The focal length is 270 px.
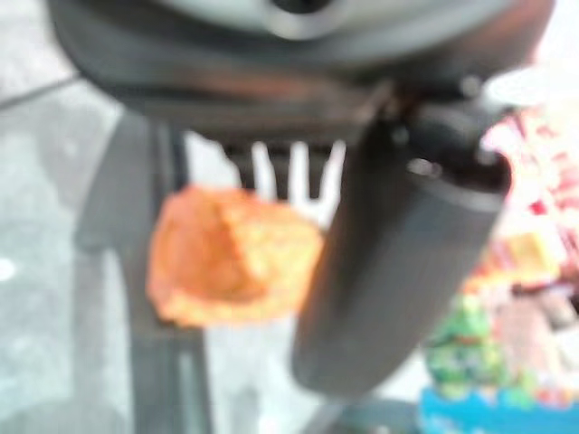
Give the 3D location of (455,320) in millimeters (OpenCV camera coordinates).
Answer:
(211, 128, 377)

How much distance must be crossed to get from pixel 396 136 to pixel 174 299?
0.144 metres

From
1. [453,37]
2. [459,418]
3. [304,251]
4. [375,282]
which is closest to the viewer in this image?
[453,37]

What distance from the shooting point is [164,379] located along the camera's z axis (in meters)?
0.189

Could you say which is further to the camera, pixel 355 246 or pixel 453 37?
pixel 355 246

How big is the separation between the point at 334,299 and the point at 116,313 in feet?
0.576

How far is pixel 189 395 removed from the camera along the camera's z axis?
0.198 metres

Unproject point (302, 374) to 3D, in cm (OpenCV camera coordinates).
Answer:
(0.0, 5.5, 10.3)

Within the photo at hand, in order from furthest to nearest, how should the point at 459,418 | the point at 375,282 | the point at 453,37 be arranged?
the point at 459,418 → the point at 375,282 → the point at 453,37

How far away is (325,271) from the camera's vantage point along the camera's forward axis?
3.26 inches

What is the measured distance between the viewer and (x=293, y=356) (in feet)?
0.355

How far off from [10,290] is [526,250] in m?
0.485

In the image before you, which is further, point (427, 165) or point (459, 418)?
point (459, 418)

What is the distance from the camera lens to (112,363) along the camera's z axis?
0.175m

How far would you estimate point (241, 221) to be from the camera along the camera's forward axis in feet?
0.495

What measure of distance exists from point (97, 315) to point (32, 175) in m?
0.100

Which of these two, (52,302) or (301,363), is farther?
(52,302)

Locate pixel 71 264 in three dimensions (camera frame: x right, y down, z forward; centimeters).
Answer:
(-15.0, 2.4, 17.7)

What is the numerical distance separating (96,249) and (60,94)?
4.76 inches

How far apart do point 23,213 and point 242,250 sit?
0.468 ft

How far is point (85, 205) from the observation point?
193mm

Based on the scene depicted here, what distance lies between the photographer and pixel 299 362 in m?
0.102

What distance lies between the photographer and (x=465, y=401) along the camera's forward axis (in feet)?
1.132
